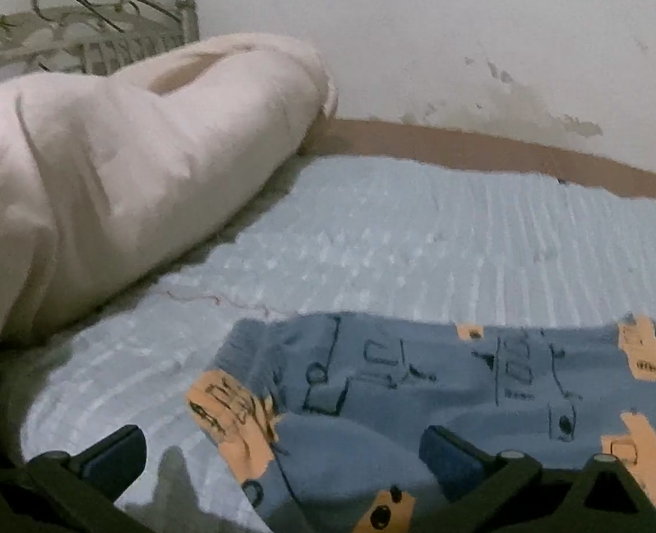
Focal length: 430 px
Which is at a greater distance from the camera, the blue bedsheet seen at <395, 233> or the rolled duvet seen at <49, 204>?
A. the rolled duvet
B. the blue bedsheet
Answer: B.
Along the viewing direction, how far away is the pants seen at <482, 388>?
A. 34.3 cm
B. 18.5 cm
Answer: B.
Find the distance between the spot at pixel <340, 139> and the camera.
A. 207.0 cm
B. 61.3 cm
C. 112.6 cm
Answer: C.
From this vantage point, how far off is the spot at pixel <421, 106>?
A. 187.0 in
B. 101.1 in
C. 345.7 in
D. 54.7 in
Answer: D.
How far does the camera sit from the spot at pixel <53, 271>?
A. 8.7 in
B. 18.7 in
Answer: A.
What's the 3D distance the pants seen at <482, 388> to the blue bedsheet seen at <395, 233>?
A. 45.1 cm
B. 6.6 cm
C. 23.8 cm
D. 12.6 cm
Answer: C.
